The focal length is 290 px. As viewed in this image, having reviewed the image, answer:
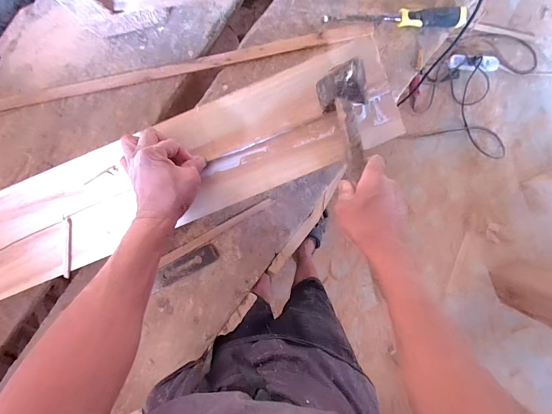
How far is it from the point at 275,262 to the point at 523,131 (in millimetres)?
1350

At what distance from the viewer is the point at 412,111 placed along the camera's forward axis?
1257 mm

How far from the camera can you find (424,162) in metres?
1.304

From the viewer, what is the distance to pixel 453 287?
134.5 cm

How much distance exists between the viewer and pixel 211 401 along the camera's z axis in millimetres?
280

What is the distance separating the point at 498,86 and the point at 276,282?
1.261 m

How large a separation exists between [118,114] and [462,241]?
4.750 ft

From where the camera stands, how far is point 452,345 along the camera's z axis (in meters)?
0.303

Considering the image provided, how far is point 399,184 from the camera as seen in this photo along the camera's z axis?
4.300 ft

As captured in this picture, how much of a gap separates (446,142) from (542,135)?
1.326 feet

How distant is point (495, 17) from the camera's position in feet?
4.041

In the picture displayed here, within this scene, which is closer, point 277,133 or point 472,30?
point 277,133

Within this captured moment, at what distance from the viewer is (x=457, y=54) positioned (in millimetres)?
1222

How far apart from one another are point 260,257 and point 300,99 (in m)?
0.321

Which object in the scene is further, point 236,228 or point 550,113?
point 550,113

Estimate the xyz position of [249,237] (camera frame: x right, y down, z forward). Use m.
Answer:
(-0.056, 0.064, 0.587)

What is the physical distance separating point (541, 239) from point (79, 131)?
172.6cm

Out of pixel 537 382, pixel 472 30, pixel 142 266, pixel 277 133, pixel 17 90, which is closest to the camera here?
pixel 142 266

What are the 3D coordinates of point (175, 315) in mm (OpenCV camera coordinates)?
(-214, 231, 592)

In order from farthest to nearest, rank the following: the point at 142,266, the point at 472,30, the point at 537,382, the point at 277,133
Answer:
1. the point at 537,382
2. the point at 472,30
3. the point at 277,133
4. the point at 142,266

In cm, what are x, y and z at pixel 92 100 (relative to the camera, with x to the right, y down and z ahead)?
(-36.4, -21.0, 55.2)

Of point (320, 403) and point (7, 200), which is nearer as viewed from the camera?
point (320, 403)

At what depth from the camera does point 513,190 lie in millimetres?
1306
